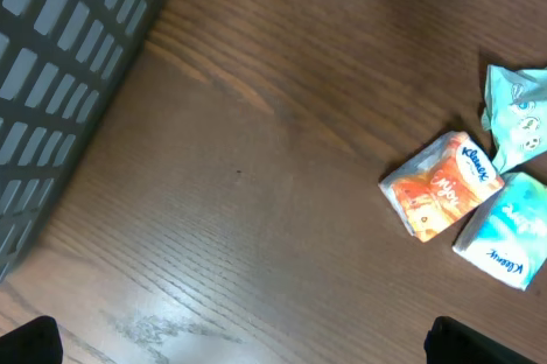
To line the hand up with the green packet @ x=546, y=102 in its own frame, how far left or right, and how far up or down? Right by 21 cm, then up by 2 cm.
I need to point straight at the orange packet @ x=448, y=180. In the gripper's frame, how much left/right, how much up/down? Right by 15 cm, then down by 3 cm.
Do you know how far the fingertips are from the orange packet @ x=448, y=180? ~24 cm.
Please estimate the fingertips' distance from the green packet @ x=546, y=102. ~29 cm.
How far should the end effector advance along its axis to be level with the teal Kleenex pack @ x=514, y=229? ~17 cm.
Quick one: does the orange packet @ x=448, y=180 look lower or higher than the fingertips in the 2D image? Higher.
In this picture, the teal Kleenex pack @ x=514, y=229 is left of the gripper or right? Right.
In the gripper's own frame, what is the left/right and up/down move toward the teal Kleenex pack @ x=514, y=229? Right by 20 cm, then down by 6 cm.
